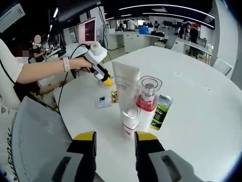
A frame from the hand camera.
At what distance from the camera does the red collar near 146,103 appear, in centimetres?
about 15.1 centimetres

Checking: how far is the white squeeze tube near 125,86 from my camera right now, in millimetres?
about 168 millimetres

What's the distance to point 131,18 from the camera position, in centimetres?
about 402.7 centimetres

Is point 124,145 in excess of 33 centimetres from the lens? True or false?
false

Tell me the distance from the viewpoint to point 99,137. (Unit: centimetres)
about 23.3 centimetres

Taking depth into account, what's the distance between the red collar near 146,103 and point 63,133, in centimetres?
about 29.2 centimetres

